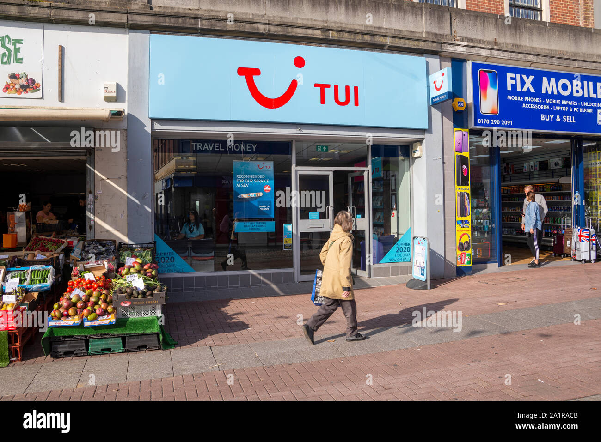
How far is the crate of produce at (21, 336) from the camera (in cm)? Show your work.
Endpoints: (7, 330), (37, 329)
Actual span ≈ 36.5 cm
Span in the image = sqrt((37 - 7)^2 + (330 - 329)^2) = 30 px
Focal length ≈ 440 px
Depth = focal length * actual span / span in the image = 440 * 36.5 / 30 = 535.3 cm
